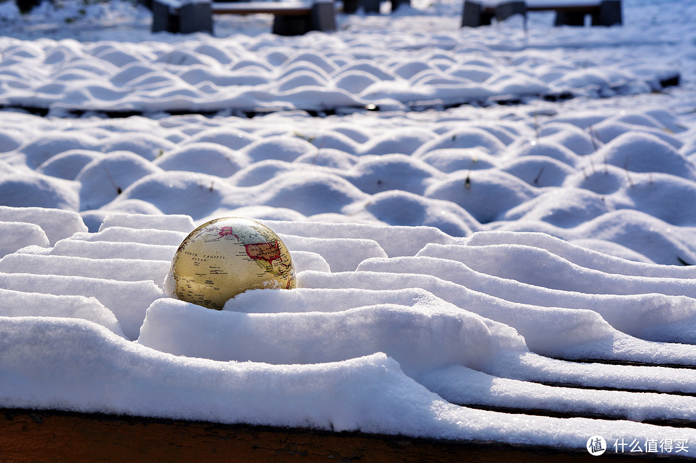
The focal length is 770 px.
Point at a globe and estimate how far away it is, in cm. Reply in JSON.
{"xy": [229, 262], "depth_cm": 71.2}
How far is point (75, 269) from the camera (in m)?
0.760
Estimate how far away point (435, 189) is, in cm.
97.6
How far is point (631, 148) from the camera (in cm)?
103.6
